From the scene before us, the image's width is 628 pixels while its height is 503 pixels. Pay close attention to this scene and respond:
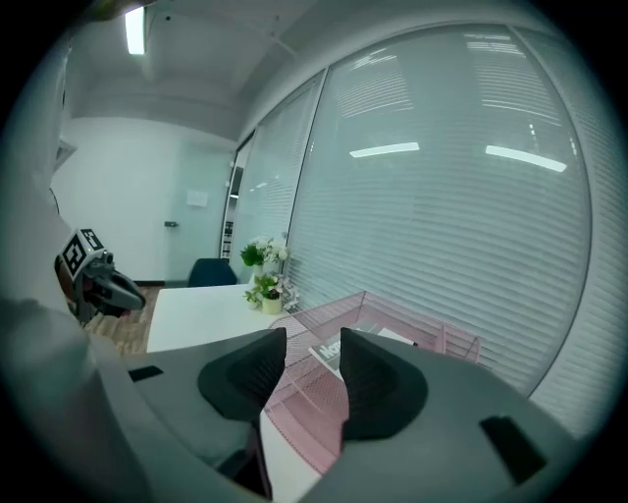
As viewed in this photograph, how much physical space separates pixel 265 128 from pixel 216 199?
1511 millimetres

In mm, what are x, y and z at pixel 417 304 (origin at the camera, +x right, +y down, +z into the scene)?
(285, 147, 348)

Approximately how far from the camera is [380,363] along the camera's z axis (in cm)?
6.2

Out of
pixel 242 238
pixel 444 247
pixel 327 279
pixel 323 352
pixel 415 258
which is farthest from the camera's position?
pixel 242 238

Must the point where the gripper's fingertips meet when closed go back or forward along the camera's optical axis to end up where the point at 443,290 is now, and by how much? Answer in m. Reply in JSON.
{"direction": "forward", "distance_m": 0.198}

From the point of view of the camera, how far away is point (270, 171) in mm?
1011

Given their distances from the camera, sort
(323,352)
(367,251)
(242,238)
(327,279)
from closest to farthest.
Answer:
(323,352), (367,251), (327,279), (242,238)

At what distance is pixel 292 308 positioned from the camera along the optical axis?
71.1 centimetres

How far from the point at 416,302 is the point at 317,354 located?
0.315 m

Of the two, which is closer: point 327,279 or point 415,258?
point 415,258

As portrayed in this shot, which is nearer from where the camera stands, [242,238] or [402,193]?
[402,193]

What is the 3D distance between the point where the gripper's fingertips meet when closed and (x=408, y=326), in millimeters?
367

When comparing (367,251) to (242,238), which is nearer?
(367,251)

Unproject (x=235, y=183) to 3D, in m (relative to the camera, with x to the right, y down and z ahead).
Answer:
(-1.395, -1.191, 2.289)

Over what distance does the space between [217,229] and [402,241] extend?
2730 mm

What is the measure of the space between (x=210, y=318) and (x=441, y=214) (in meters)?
0.897

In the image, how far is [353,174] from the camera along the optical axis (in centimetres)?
50.9

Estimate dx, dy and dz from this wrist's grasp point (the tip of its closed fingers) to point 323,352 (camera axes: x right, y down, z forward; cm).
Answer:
(2.1, 11.0, 10.4)

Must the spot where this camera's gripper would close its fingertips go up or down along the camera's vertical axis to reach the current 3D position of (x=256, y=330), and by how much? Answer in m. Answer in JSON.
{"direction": "down", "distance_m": 0.272}

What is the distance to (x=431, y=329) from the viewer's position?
0.950ft

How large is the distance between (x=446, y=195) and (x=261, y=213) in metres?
1.068

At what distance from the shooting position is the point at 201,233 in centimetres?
211.0

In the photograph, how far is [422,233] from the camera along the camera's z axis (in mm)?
351

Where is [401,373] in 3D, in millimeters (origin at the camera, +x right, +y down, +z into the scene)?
(39, 55, 49)

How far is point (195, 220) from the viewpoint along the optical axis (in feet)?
6.574

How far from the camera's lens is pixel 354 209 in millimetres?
506

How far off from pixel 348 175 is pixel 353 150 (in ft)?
0.358
